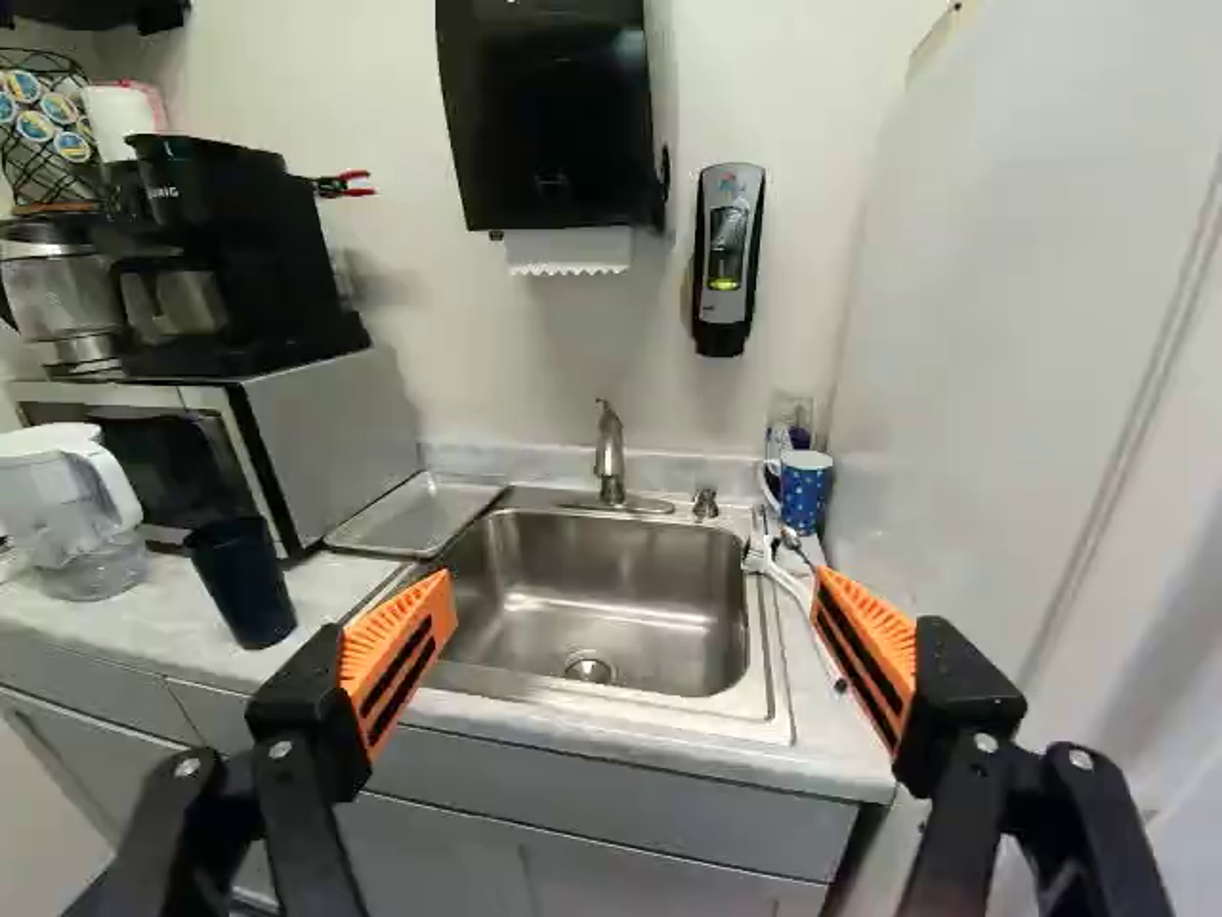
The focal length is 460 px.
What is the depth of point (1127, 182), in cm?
21.7
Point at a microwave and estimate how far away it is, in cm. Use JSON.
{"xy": [298, 447], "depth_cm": 76.3}
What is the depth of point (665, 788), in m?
0.50
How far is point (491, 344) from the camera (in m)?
0.99
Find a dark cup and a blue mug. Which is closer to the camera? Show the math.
Dark cup: at (231, 553), depth: about 55.3 cm
Blue mug: at (804, 469), depth: about 77.9 cm
Compare the depths: 55.3 < 77.9
Closer to the camera: dark cup
